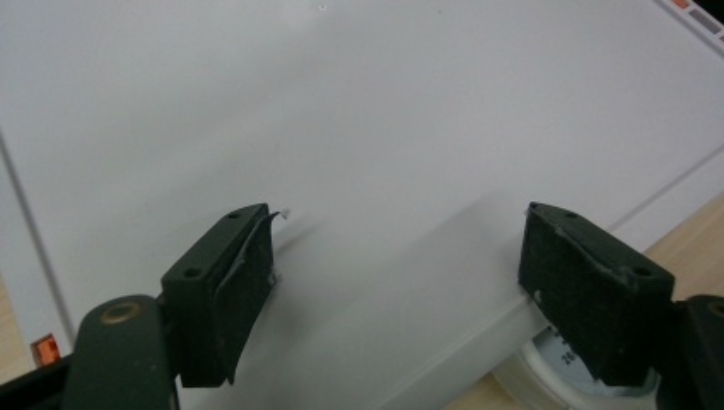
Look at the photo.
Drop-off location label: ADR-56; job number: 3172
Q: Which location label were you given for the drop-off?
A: ADR-56
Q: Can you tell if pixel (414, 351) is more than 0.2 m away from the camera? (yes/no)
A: no
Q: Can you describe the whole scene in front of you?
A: Two dark gripper fingers are spread apart above a large, smooth white panel with raised or grooved edges. Small orange pieces show near its left edge and top right corner, and a round whitish object with printed markings is partly hidden behind the right finger. A light wood-look surface is visible around the panel.
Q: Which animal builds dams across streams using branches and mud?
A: A beaver
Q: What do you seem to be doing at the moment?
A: Holding an open gripper over a white panel
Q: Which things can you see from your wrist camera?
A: Black gripper fingers, a white panel, a round whitish object, small orange pieces, a wood-look surface
